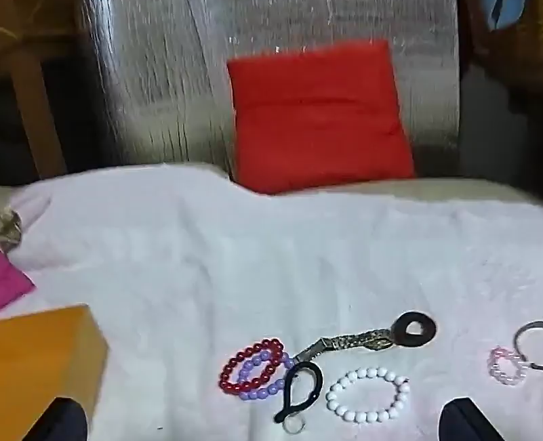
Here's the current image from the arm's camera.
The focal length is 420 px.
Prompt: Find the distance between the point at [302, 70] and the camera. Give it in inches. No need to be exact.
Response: Around 39 inches.

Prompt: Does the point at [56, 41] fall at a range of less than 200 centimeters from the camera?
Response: Yes.

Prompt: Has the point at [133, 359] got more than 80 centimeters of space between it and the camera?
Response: No.

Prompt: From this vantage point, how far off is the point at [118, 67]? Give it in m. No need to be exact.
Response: Around 1.07 meters.

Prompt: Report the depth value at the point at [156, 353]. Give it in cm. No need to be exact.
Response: Around 43 centimeters.

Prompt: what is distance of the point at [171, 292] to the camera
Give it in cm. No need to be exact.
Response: Around 53 centimeters.

